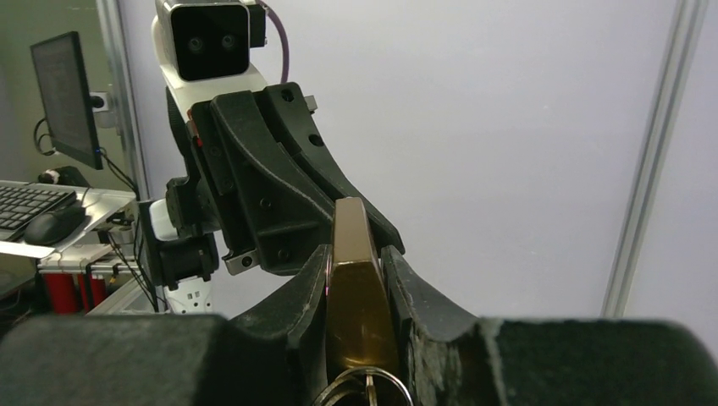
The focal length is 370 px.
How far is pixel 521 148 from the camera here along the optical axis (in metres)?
0.721

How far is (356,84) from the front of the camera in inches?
27.22

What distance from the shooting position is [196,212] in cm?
30.3

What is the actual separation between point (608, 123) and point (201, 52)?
0.760 meters

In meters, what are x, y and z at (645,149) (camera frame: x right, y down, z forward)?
(0.552, -0.113, 0.706)

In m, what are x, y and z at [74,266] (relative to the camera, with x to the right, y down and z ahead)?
(-0.952, 0.198, 1.198)

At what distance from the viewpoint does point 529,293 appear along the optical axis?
2.684 ft

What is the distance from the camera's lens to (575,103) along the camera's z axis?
0.692 m

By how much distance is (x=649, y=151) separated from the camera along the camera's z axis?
700mm

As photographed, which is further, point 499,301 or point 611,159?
point 499,301

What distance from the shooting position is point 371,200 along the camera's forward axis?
0.761 m

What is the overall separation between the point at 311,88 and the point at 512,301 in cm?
63.4

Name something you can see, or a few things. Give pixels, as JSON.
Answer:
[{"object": "keyring", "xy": [359, 389]}]

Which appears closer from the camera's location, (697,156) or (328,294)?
(328,294)

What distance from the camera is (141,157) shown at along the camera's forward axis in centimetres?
72.4

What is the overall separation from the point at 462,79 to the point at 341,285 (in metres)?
0.667

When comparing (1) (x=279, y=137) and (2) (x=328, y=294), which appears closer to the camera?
(2) (x=328, y=294)

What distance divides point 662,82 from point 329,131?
24.61 inches
